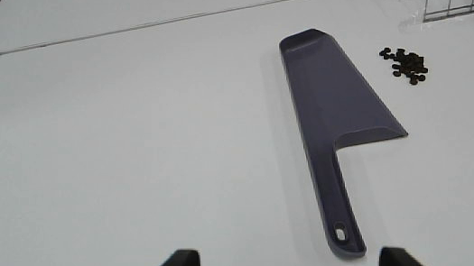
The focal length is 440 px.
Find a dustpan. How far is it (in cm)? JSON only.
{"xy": [339, 121], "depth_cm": 52.0}
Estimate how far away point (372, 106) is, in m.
0.533
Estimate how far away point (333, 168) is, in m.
0.474
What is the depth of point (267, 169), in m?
0.484
